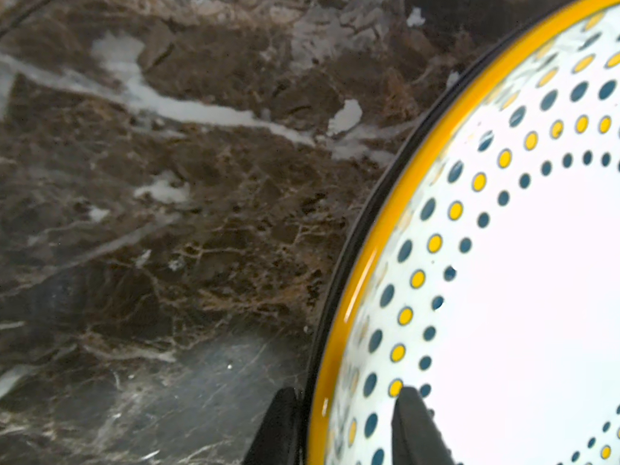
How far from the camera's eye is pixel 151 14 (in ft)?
0.322

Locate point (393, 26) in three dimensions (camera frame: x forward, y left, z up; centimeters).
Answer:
(11.4, -2.5, 5.8)

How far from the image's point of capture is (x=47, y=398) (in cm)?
12.2

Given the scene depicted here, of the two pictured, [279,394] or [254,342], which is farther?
[254,342]

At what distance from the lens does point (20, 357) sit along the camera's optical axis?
0.381 ft

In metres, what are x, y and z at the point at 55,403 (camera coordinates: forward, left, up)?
(0.123, 0.068, -0.042)

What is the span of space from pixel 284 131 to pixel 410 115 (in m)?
0.041

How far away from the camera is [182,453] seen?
139mm

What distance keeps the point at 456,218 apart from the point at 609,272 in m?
0.083

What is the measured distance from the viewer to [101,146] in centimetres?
10.5

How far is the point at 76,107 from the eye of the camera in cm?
10.1

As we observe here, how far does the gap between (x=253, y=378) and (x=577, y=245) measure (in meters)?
0.122

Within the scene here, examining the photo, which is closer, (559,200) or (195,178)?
(195,178)

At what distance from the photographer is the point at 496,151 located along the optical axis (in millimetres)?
117

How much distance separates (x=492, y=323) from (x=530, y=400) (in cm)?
4.2

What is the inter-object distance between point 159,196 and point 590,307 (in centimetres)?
16.1

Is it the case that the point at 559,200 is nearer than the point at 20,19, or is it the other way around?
the point at 20,19

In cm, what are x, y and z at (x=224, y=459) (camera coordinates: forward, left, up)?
(14.4, 2.7, -6.7)

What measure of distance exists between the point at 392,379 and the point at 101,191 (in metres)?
0.092

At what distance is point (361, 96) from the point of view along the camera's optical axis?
118 millimetres

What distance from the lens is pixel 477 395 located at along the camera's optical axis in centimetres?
14.6
